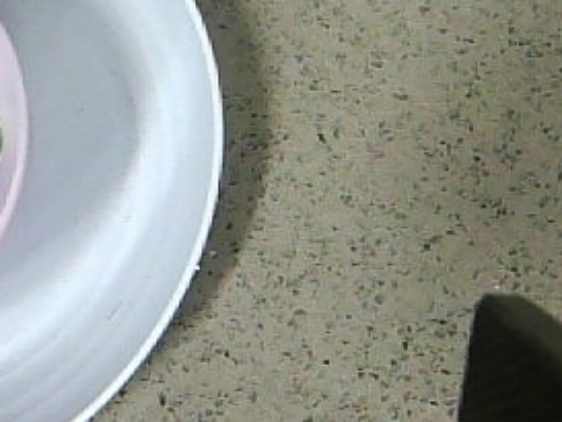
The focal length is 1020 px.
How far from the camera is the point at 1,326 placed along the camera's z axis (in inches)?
12.86

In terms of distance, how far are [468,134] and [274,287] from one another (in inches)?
3.17

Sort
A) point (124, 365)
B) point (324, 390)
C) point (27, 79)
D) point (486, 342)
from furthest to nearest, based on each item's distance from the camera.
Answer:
point (27, 79) > point (324, 390) > point (124, 365) > point (486, 342)

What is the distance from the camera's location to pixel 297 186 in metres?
0.34

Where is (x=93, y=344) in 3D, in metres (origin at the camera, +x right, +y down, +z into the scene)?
(-0.057, 0.041, 0.316)

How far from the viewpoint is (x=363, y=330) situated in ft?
1.07

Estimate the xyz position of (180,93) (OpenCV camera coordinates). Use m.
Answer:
(-0.032, -0.038, 0.330)

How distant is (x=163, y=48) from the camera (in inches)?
13.14

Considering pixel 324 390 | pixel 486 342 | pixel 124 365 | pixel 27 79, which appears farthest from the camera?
pixel 27 79

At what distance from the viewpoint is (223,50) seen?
0.35 metres

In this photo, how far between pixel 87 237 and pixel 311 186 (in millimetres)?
75

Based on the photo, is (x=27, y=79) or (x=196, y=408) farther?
(x=27, y=79)

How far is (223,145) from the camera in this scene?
31.2cm

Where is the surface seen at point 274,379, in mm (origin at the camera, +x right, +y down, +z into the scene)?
(-2, 52, 324)

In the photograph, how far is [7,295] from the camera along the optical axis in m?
0.33

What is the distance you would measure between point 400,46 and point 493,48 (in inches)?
1.19

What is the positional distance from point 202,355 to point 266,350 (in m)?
0.02

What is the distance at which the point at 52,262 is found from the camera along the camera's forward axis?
0.33m

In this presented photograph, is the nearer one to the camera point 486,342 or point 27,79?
point 486,342

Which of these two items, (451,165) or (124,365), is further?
(451,165)

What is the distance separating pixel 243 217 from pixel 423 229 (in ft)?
0.19

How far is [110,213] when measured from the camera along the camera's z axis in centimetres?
33.3

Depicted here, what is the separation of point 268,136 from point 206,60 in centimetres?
3.9
